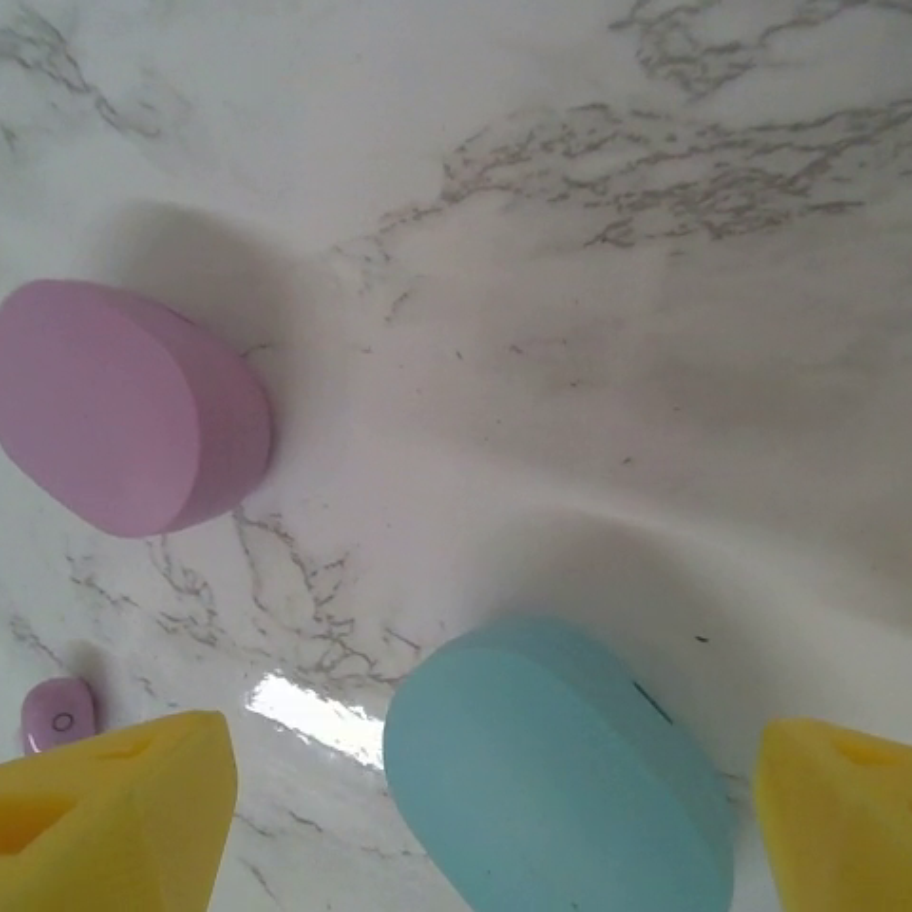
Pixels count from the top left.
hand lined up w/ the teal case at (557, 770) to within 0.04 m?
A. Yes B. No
A. Yes
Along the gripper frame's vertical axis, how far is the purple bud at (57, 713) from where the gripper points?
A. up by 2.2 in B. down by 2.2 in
B. down by 2.2 in
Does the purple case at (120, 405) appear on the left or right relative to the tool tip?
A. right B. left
B. left
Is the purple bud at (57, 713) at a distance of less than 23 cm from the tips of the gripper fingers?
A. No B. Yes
B. Yes
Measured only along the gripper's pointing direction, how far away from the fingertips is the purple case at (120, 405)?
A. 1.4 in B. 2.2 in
B. 2.2 in
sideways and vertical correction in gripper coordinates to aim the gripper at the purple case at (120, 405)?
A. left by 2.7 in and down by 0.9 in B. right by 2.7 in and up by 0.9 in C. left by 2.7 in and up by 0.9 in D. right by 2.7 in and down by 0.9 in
C. left by 2.7 in and up by 0.9 in
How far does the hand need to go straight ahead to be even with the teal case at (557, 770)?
0.4 in
